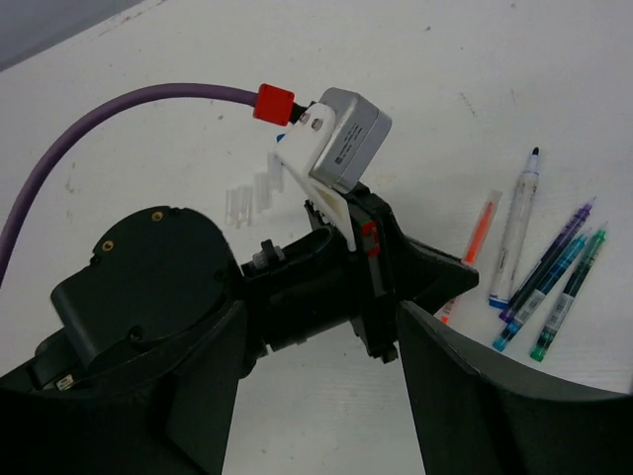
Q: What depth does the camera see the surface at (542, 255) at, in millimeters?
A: That's 321 millimeters.
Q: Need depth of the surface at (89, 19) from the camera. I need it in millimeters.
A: Around 583 millimeters.
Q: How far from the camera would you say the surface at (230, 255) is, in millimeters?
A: Estimated at 162 millimeters.
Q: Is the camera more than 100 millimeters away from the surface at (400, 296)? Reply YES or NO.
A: YES.
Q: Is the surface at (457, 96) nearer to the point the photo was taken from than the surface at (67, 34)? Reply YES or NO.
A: YES.
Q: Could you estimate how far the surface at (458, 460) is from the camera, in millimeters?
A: It's 81 millimeters away.
